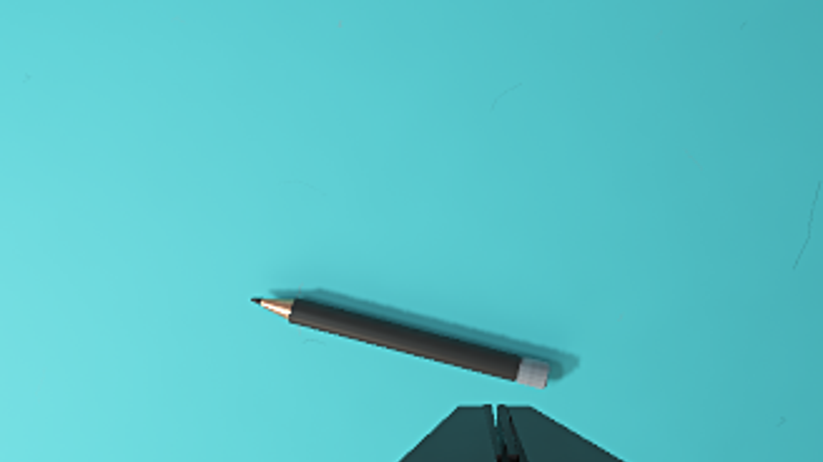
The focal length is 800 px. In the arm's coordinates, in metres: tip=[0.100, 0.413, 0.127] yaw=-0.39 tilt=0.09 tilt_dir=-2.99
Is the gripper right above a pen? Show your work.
Pen: at (410, 340)
Spot straight below the gripper: (498, 280)
Offset right in the image ≈ -0.031 m
Offset up in the image ≈ -0.020 m
Image right, in the arm's axes = (cos(yaw), sin(yaw)) = (cos(-0.39), sin(-0.39)) = (0.925, -0.380)
Image up, in the arm's axes = (-sin(yaw), cos(yaw)) = (0.380, 0.925)
Move = offset right · image right + offset up · image up = -0.031 · (0.925, -0.380) + (-0.020) · (0.380, 0.925) = (-0.036, -0.007) m
Goal = tip + move = (0.100, 0.413) + (-0.036, -0.007) = (0.064, 0.406) m
Length of the move = √((-0.036)² + (-0.007)²) = 0.037 m
Lined up (within 0.02 m)? 0.037 ≥ 0.02, so no
